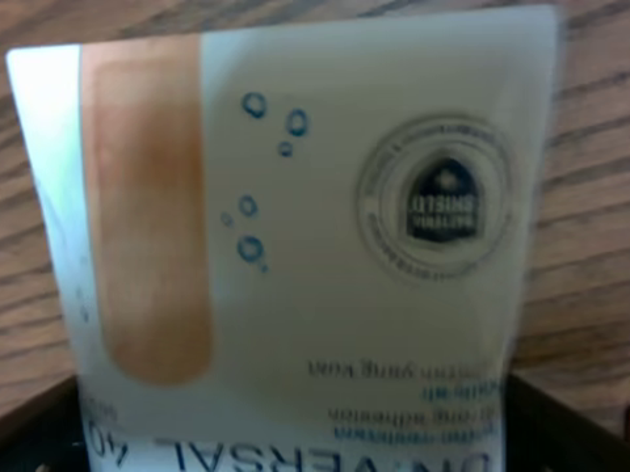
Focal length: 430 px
Input: Need depth of point column 46, row 298 from the camera. Use cm.
Output: 11.4 cm.
Input: Need depth of point column 4, row 87 from the camera. Use cm.
Output: 9.9 cm.
Input: Need depth of point column 544, row 355 from the camera. Use cm.
Output: 10.6 cm.
Input: Need depth of point column 617, row 274 from the camera. Use cm.
Output: 10.0 cm.
Input: Need depth of point column 8, row 353 from the camera. Use cm.
Output: 12.0 cm.
Input: Need depth of point column 13, row 375 from the camera. Use cm.
Output: 12.2 cm.
Input: What distance separates point column 4, row 87 from point column 13, row 375, in cm?
Output: 8.3 cm.
Input: So how far away from us is point column 13, row 315 in this picture, in cm?
Output: 11.7 cm.
